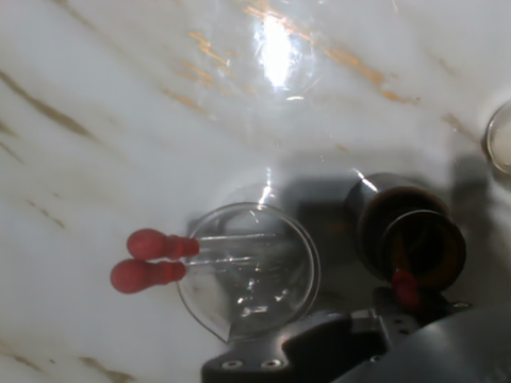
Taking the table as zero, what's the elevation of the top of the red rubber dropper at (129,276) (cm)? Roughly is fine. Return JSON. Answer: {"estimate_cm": 13}
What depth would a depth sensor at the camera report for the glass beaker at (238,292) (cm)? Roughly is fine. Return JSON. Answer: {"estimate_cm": 33}
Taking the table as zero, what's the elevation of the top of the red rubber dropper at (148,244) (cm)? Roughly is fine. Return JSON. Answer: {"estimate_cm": 12}
